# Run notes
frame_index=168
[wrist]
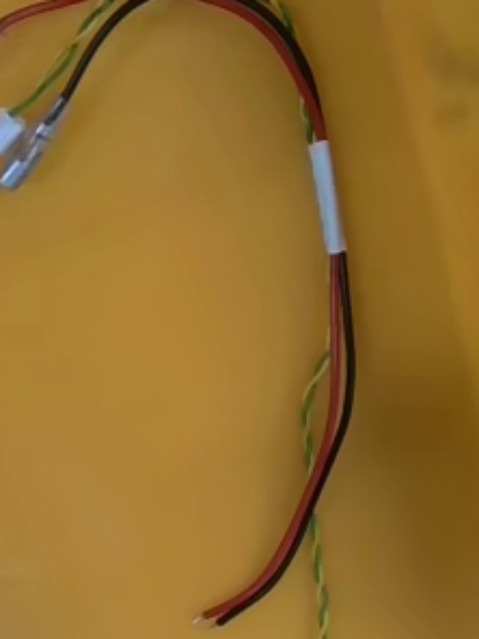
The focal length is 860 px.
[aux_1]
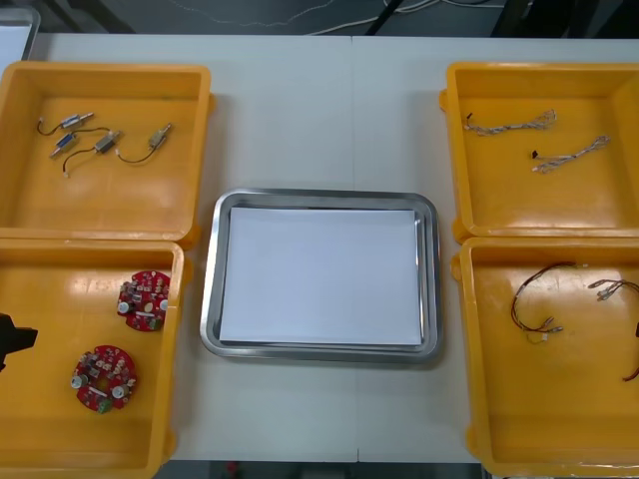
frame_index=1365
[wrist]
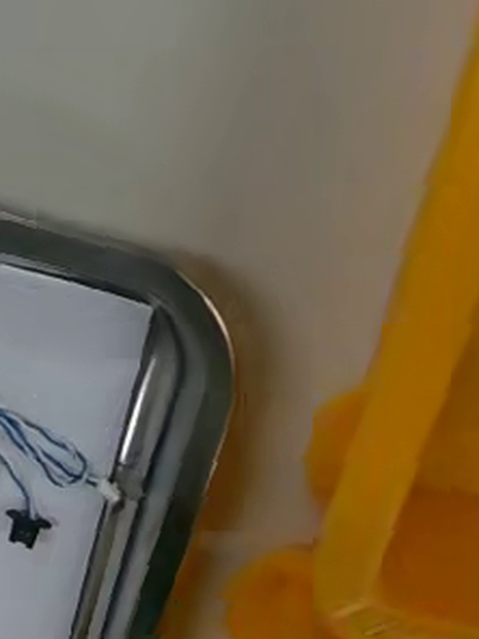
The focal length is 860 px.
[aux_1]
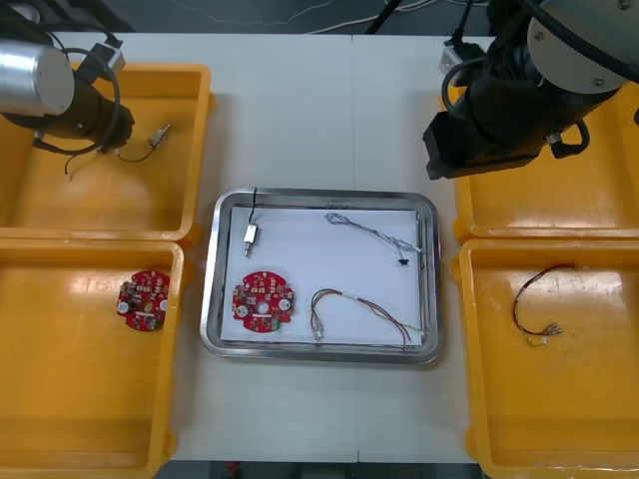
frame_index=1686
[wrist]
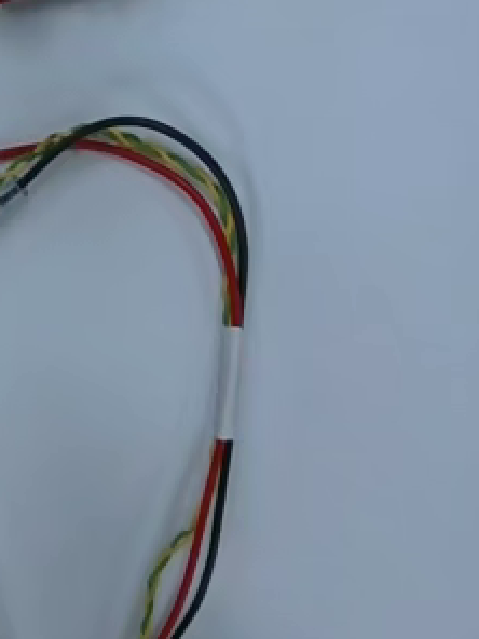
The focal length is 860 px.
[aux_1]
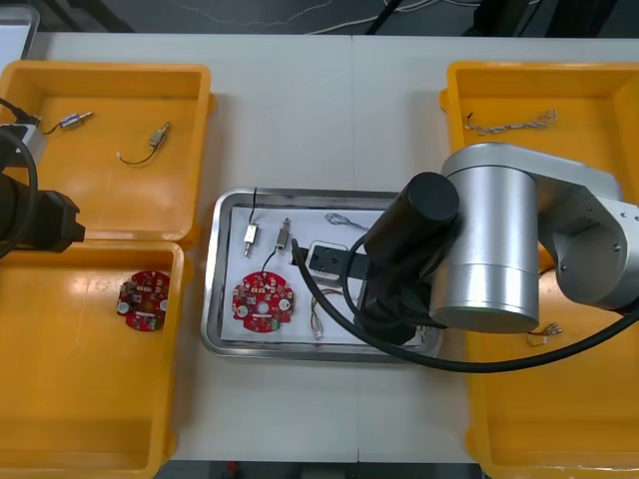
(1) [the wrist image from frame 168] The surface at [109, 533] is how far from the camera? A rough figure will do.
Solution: I'd say 8 inches.
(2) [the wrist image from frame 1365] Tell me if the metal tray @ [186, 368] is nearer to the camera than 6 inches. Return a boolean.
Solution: false
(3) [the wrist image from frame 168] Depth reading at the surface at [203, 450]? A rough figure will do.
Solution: Roughly 8 inches.
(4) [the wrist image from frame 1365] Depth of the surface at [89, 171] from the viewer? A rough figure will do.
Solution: I'd say 10 inches.
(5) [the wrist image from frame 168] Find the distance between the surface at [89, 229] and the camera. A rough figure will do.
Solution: 7 inches.
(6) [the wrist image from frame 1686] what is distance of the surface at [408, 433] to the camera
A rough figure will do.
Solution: It's about 7 inches away.
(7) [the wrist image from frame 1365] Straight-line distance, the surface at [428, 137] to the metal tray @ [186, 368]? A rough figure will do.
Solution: Straight line: 4 inches.
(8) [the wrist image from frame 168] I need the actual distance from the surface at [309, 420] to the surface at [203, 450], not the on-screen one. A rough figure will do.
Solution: That's roughly 1 inch.
